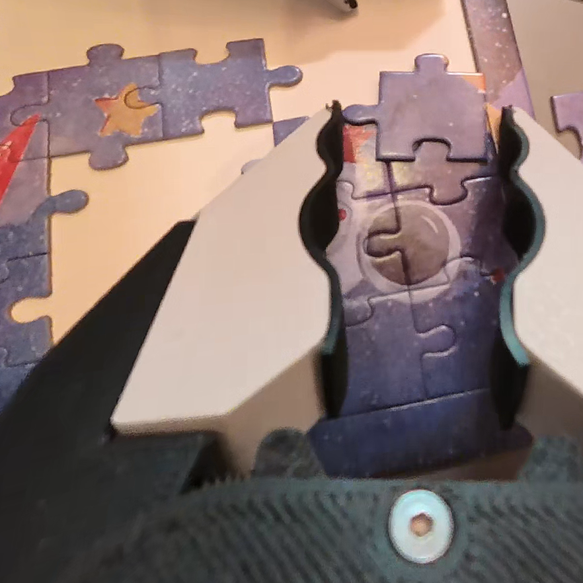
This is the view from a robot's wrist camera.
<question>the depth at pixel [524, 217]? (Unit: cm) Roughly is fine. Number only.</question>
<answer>9</answer>
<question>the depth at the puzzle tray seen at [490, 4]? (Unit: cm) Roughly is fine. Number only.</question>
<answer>14</answer>
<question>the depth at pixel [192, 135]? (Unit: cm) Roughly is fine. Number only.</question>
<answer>16</answer>
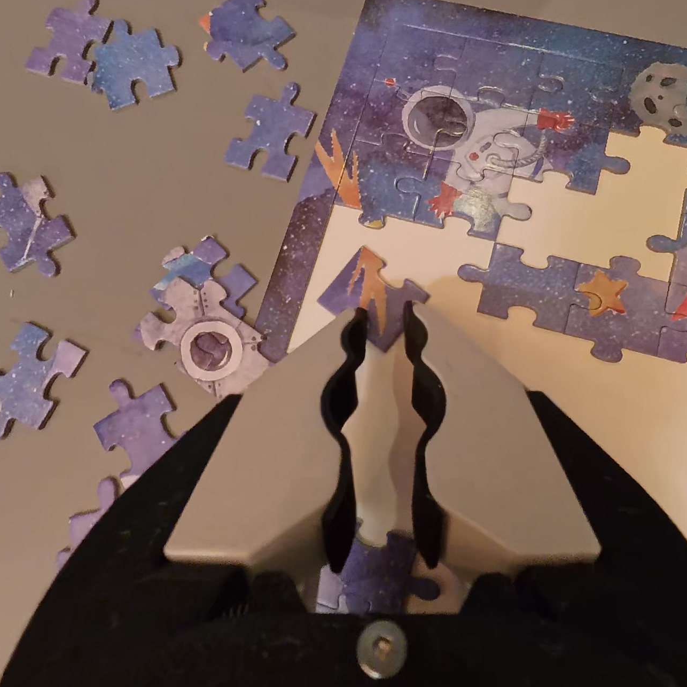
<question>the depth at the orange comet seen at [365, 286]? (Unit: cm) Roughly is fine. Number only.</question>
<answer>16</answer>
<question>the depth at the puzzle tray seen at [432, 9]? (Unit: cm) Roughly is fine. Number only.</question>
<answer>18</answer>
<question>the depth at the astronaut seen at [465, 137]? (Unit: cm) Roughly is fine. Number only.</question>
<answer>17</answer>
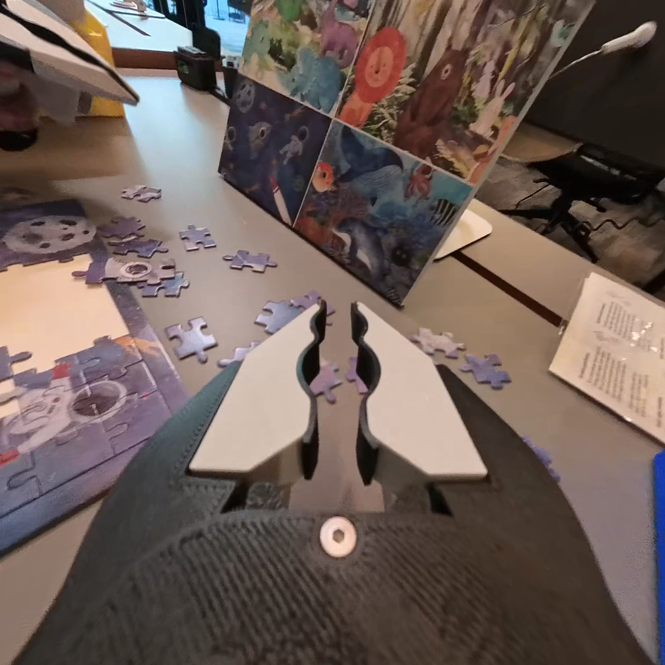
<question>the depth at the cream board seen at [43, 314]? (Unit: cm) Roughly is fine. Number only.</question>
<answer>22</answer>
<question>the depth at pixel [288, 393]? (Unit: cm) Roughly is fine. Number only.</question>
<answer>8</answer>
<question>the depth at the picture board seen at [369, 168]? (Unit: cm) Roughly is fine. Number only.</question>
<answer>26</answer>
